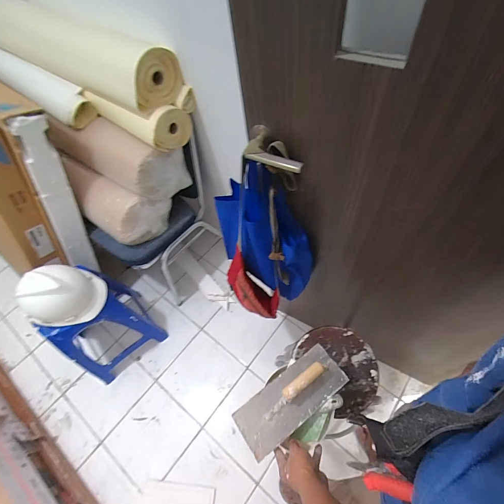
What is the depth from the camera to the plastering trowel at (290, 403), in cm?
63.4
